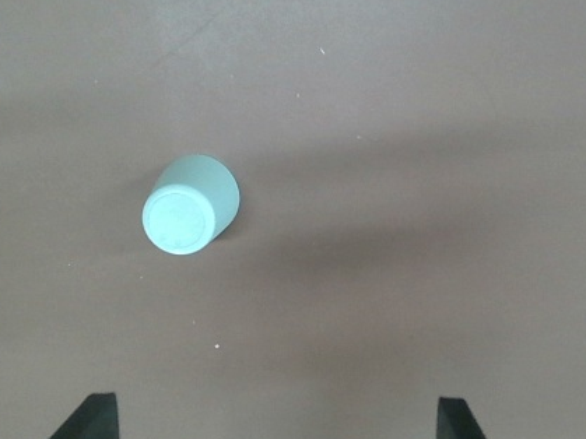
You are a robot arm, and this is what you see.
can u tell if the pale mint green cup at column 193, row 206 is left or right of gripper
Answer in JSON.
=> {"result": "left"}
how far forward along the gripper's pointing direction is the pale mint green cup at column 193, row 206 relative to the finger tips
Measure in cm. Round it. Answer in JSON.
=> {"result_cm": 25}
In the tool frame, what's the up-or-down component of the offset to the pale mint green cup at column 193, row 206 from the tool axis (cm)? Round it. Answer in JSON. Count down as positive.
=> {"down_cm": -4}
